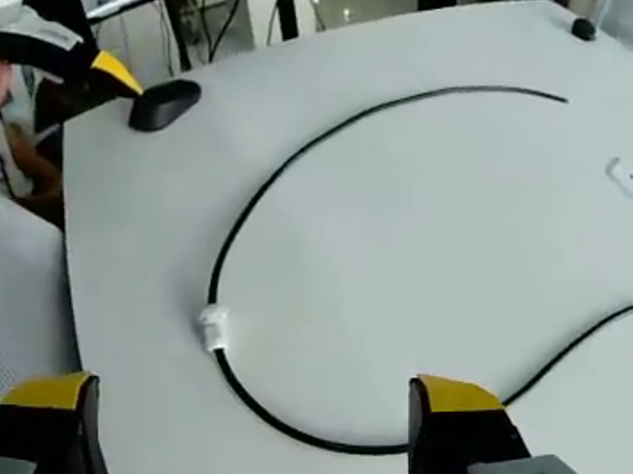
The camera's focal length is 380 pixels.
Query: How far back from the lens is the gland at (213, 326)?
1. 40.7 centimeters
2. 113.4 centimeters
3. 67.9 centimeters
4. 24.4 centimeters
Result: 4
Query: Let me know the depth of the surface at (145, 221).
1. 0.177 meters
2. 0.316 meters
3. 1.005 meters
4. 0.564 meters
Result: 2
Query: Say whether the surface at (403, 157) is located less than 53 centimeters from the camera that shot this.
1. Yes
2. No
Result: 1
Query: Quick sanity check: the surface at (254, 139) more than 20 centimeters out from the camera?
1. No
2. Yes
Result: 2
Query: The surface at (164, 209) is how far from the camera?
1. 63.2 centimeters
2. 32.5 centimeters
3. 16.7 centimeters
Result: 2
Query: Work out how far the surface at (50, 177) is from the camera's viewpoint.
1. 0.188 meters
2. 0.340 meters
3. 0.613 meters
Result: 3
